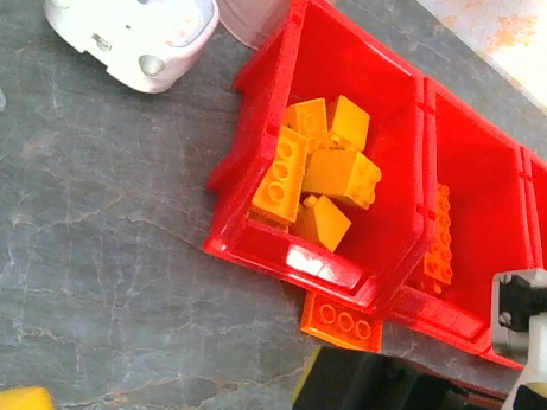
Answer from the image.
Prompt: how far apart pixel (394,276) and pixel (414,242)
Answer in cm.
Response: 2.6

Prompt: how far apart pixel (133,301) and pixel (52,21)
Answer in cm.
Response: 16.8

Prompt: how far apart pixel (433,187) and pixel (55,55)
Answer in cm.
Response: 25.3

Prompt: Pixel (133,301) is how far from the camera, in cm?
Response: 25.7

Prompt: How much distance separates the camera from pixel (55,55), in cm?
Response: 28.7

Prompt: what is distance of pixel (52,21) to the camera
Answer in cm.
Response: 27.5

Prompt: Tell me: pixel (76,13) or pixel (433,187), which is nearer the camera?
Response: pixel (76,13)

